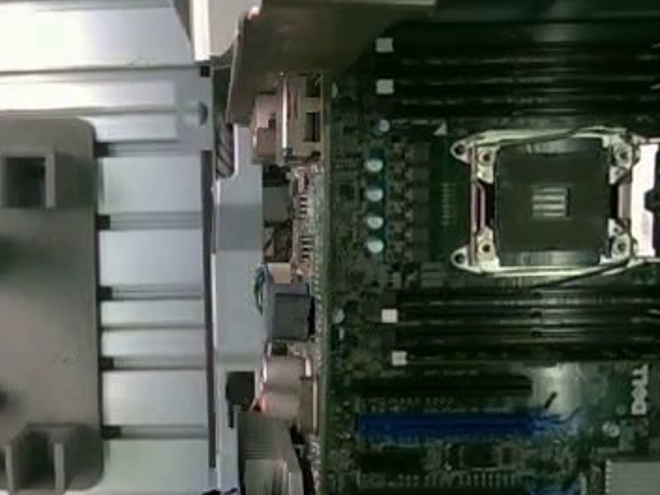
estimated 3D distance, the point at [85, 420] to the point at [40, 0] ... 23 cm
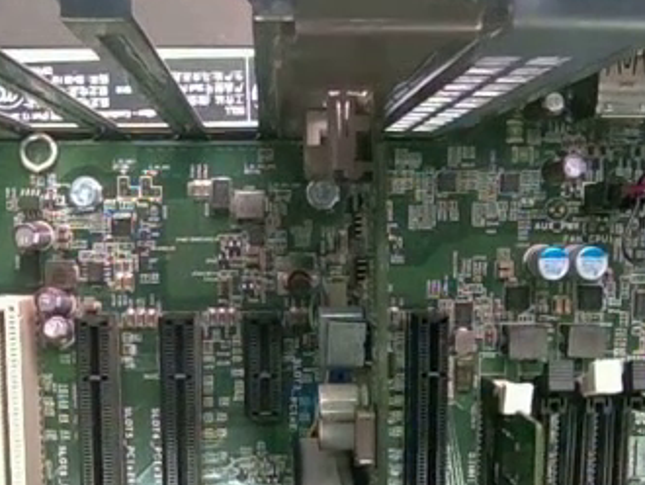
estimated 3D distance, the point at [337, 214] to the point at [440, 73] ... 9 cm
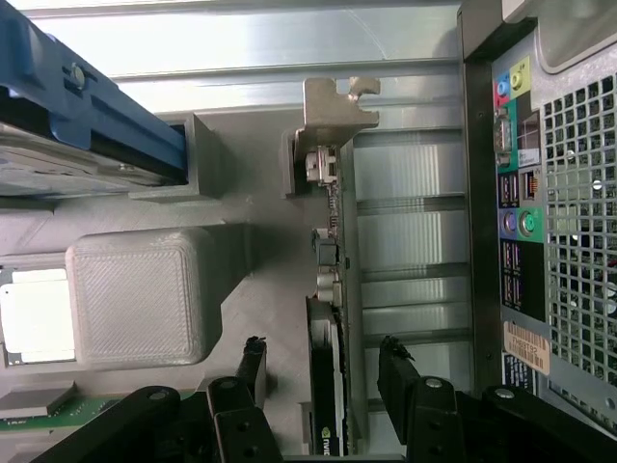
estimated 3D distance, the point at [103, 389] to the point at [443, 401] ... 20 cm
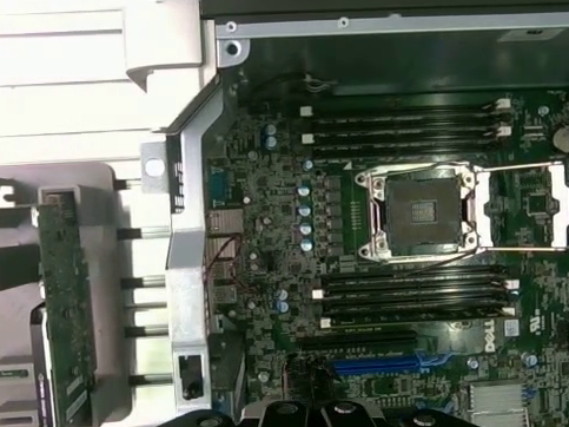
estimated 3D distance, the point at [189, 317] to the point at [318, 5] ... 15 cm
